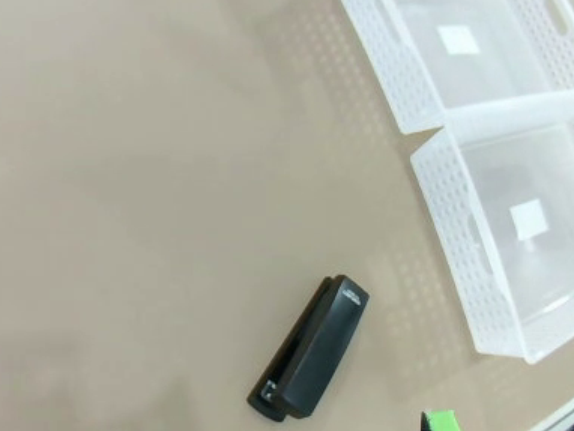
> What's the end-to-end length of the black stapler? Reply in plain English.
It comes to about 120 mm.
> Estimate the camera's range to the worktop. Reply in plain English.
Depth: 404 mm.
